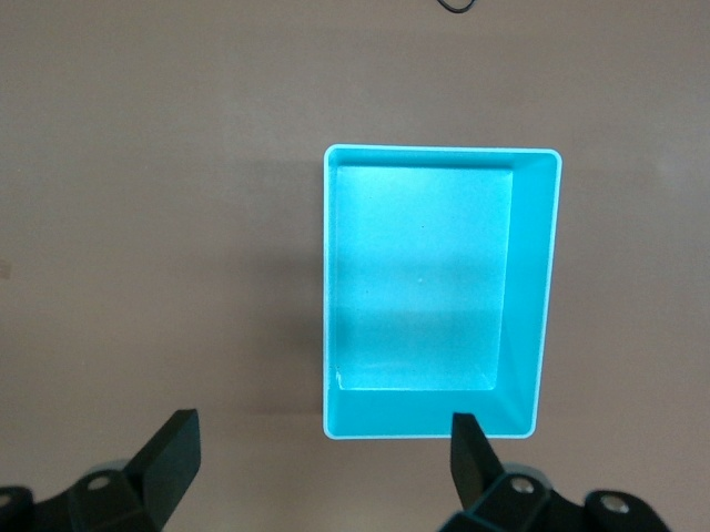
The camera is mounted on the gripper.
Which way, and how far, should the hand shift sideways to be centered on the blue box at (x=439, y=237)?
0.119 m to the right, more or less.
Would the hand remain short of the blue box at (x=439, y=237) following a 0.85 m forward move along its axis?
no
Up or down, in the image from the gripper's camera, to point the fingers at the blue box at (x=439, y=237)?
Up.
